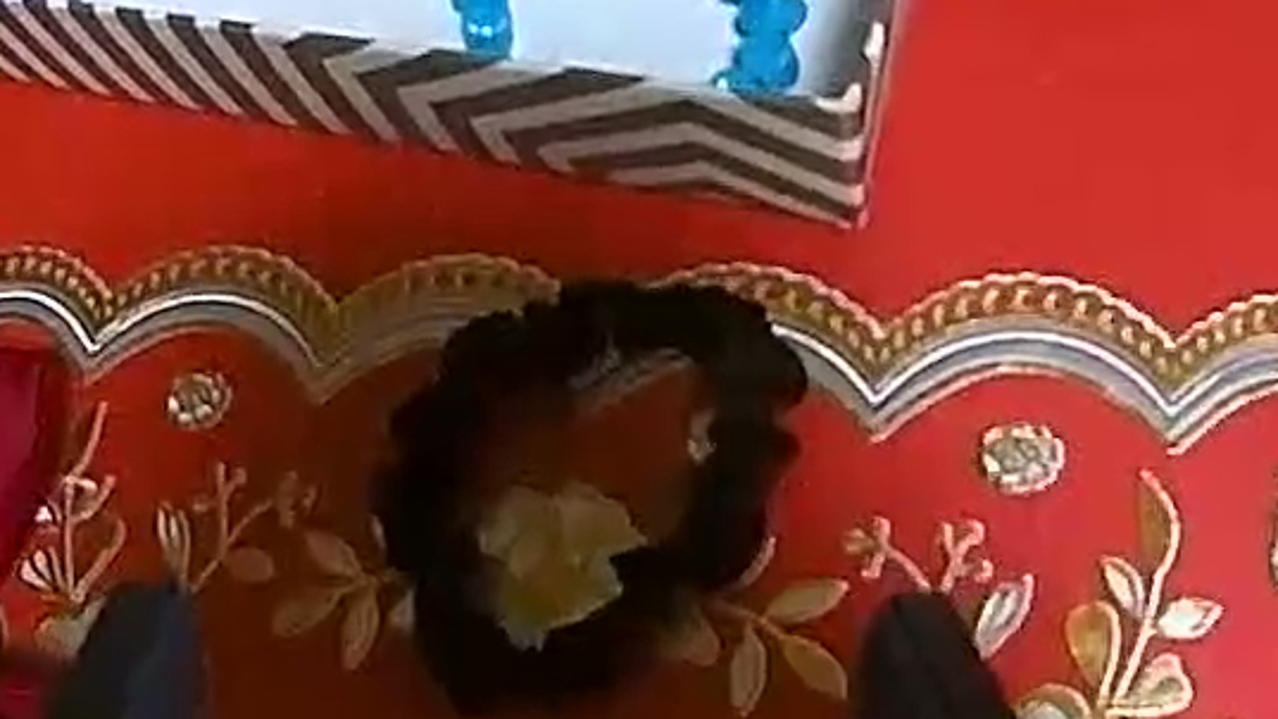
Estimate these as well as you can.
More than 9 cm wide: is that true of the black scrunchie? True or false? false
what depth is the striped tray at
(in cm) Tell me briefly. The distance between the lens and the striped tray is 21.0 cm.
